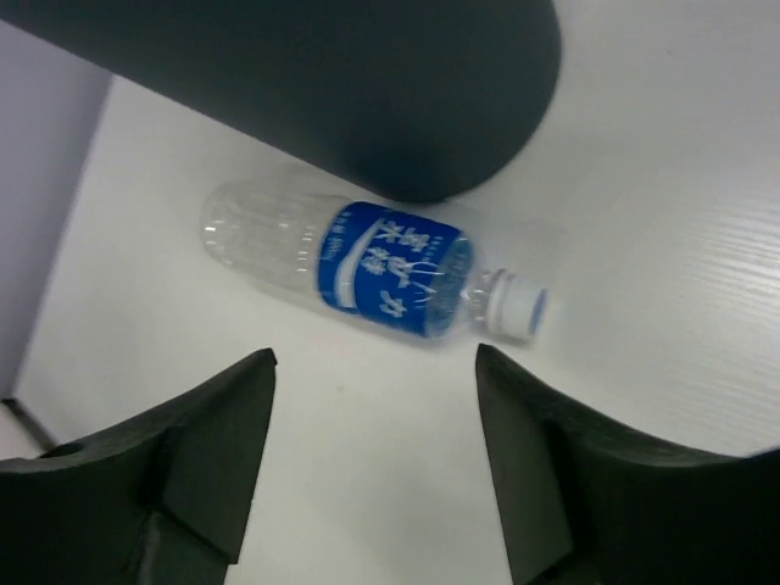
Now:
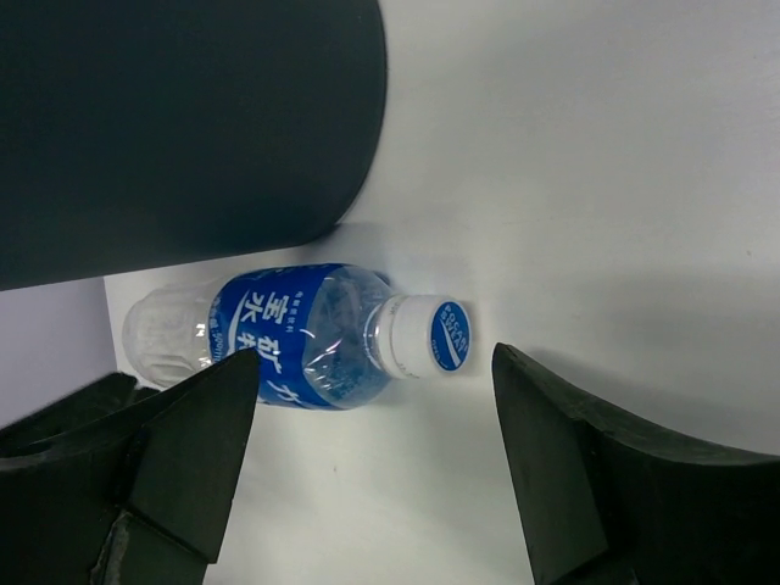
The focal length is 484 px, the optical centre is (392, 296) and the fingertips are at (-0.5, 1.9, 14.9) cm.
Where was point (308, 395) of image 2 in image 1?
[416, 312]
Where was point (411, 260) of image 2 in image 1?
[507, 250]
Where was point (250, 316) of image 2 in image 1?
[386, 237]
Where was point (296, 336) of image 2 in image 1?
[429, 267]
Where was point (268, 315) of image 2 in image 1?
[406, 242]
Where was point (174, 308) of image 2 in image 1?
[286, 203]
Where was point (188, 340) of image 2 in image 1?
[295, 234]
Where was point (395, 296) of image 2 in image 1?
[506, 270]
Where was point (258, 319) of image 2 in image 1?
[395, 242]
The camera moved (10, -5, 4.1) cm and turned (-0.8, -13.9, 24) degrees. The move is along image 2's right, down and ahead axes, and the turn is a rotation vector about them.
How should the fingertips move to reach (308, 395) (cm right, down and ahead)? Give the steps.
Same point in image 1: (416, 312)
Lens distortion: small
Corrected for the turn = (416, 312) rotated by (0.8, 13.9, -24) degrees = (537, 269)
Disparity in x = 537 - 308 = 229 px
Pixels from centre = 537 - 392 = 145 px
Depth = (focal length * move right - pixels from centre * move ahead) / disparity = (484 * 10 - 145 * 4.1) / 229 = (4840 - 594.5) / 229 = 4245.5 / 229 = 18.5 cm
Right of the camera = (x - centre x) * depth / focal length = (308 - 392) * 18.5 / 484 = -3.2 cm
Down from the camera = (y - centre y) * depth / focal length = (395 - 296) * 18.5 / 484 = 3.8 cm
From the fingertips = (right, down, depth) - fingertips = (-3.2, 3.8, 18.5) - (-0.5, 1.9, 14.9) = (-2.7, 1.9, 3.6) cm
Between the fingers? no
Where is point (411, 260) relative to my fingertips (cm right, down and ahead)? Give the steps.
Same point in image 1: (507, 250)
Lens distortion: small
Corrected for the turn = (507, 250) rotated by (0.8, 13.9, -24) degrees = (604, 167)
Disparity in x = 604 - 411 = 193 px
Pixels from centre = 604 - 392 = 212 px
Depth = (focal length * move right - pixels from centre * move ahead) / disparity = (484 * 10 - 212 * 4.1) / 193 = (4840 - 869.2) / 193 = 3970.8 / 193 = 20.6 cm
Right of the camera = (x - centre x) * depth / focal length = (411 - 392) * 20.6 / 484 = 0.8 cm
Down from the camera = (y - centre y) * depth / focal length = (260 - 296) * 20.6 / 484 = -1.5 cm
From the fingertips = (right, down, depth) - fingertips = (0.8, -1.5, 20.6) - (-0.5, 1.9, 14.9) = (1.3, -3.4, 5.7) cm
Between the fingers? no
